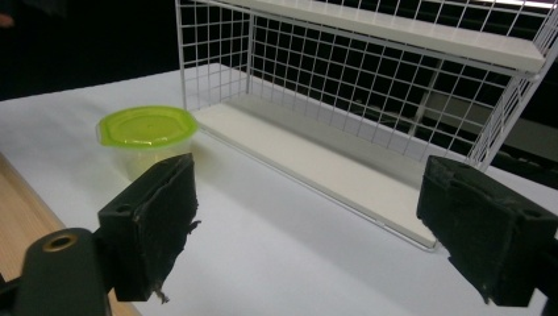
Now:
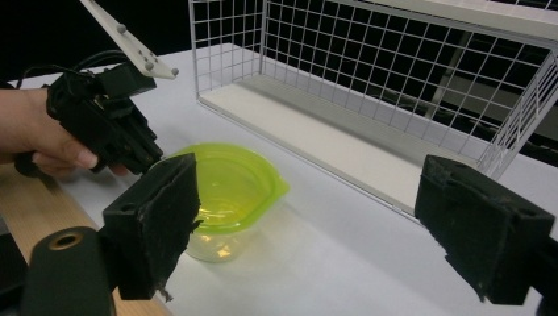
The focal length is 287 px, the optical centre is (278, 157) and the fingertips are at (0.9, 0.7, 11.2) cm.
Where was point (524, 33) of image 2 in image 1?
[489, 61]
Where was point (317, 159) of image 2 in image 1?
[304, 177]
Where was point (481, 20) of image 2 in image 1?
[449, 48]
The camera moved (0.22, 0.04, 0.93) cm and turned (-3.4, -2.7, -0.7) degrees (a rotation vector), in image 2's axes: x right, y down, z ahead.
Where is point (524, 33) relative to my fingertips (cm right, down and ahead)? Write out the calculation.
Same point in image 1: (489, 61)
Lens distortion: small
With the camera's turn undone = (489, 61) rotated by (3.4, 2.7, 0.7) degrees = (517, 40)
Shift in x = 517 - 524 = -7 px, too small to triangulate
Estimated depth ≈ 19.8 cm
Right of the camera = (x - centre x) × depth / focal length = (524 - 278) × 19.8 / 287 = 17.0 cm
Down from the camera = (y - centre y) × depth / focal length = (33 - 157) × 19.8 / 287 = -8.6 cm
From the fingertips = (right, down, depth) - fingertips = (17.0, -8.6, 19.8) - (0.9, 0.7, 11.2) = (16.1, -9.3, 8.6) cm
Between the fingers? no
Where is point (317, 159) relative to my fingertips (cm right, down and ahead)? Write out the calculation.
Same point in image 1: (304, 177)
Lens distortion: small
With the camera's turn undone = (304, 177) rotated by (3.4, 2.7, 0.7) degrees = (317, 160)
Shift in y = 160 - 159 = 1 px, too small to triangulate
Estimated depth ≈ 35.8 cm
Right of the camera = (x - centre x) × depth / focal length = (317 - 278) × 35.8 / 287 = 4.9 cm
Down from the camera = (y - centre y) × depth / focal length = (159 - 157) × 35.8 / 287 = 0.2 cm
From the fingertips = (right, down, depth) - fingertips = (4.9, 0.2, 35.8) - (0.9, 0.7, 11.2) = (4.0, -0.5, 24.6) cm
Between the fingers? no
